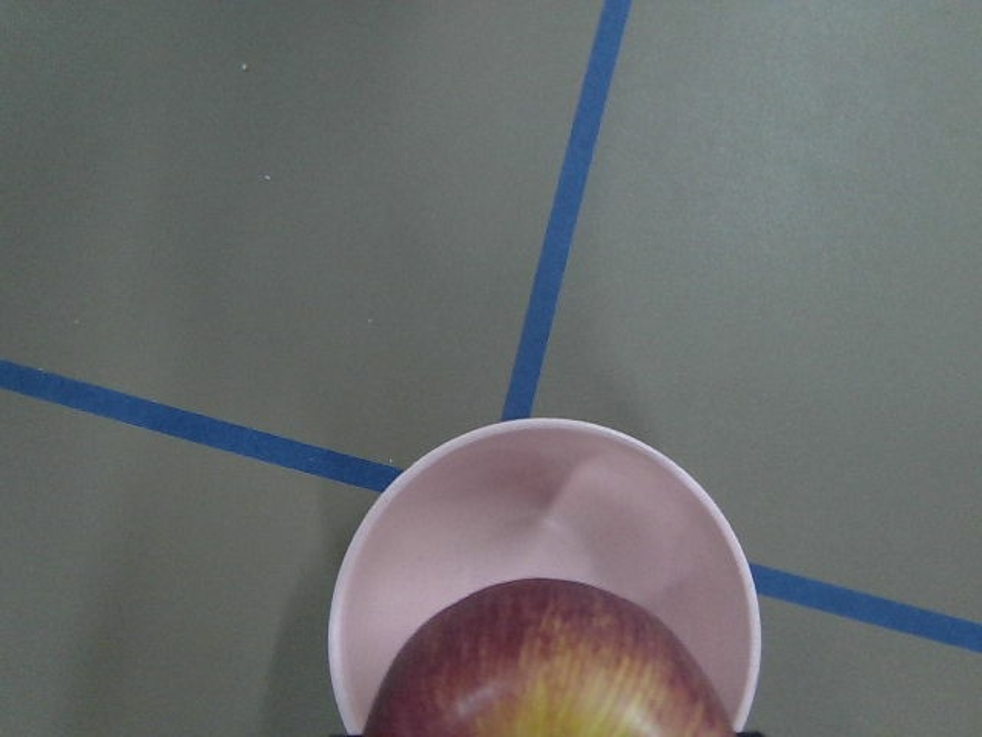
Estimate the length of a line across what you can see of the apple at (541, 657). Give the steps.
True span: about 6.4 cm
Endpoints: (396, 657), (692, 657)
Span in the image = 692 - 396 = 296 px
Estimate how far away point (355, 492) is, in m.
0.25
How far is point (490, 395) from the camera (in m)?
0.26
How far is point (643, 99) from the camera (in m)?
0.26
